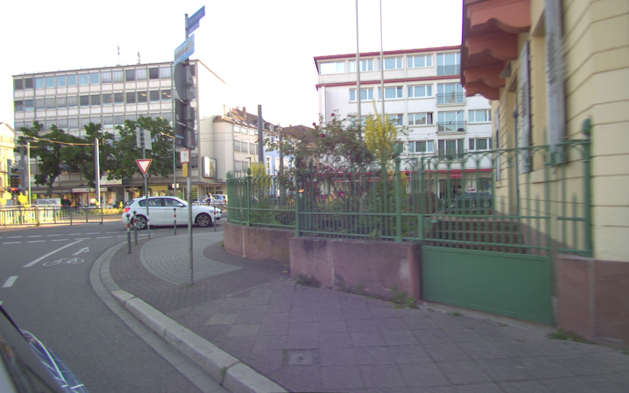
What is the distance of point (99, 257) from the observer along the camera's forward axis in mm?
8129

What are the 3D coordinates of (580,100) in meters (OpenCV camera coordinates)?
(2.80, -0.95, 3.39)

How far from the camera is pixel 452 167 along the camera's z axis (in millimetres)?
3683

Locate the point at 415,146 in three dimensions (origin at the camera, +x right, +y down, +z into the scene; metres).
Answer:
(1.28, -0.57, 3.95)

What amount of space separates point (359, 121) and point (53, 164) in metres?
52.7

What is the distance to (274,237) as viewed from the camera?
20.4 feet

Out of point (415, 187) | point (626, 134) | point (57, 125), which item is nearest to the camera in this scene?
point (626, 134)

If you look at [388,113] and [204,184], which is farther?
[204,184]

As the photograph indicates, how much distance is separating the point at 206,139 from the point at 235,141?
4.93m

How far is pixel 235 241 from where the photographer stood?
23.4 feet

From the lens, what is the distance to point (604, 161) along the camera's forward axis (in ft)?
9.14

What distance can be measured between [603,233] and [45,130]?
61887mm

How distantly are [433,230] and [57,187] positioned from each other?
58341mm

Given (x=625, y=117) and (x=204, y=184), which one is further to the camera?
(x=204, y=184)

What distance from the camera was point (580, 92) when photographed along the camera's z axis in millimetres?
3281

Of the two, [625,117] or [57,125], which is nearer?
[625,117]

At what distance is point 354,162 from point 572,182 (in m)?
2.49

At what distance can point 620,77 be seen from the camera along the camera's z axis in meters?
2.70

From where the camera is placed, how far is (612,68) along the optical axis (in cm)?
275

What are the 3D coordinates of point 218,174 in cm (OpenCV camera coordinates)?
(-1377, -313, 4910)

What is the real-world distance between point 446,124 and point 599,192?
33.9m

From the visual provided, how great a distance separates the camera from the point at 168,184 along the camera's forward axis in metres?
43.7

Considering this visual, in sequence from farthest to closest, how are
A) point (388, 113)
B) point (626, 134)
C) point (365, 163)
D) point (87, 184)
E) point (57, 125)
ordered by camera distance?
1. point (57, 125)
2. point (87, 184)
3. point (365, 163)
4. point (388, 113)
5. point (626, 134)
